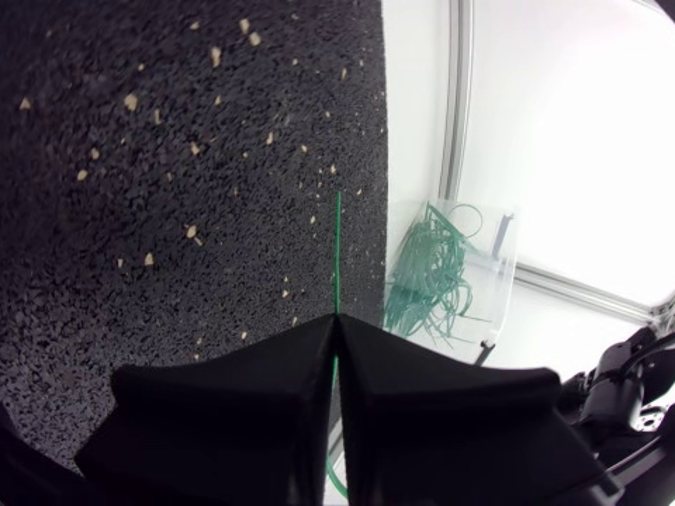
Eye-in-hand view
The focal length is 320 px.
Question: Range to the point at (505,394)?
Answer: 3.8 cm

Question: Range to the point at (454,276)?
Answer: 42.3 cm

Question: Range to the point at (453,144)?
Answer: 59.8 cm

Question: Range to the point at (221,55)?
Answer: 10.0 cm

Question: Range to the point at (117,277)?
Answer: 9.2 cm

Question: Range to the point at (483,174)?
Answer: 64.2 cm

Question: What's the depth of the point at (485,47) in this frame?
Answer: 45.3 cm

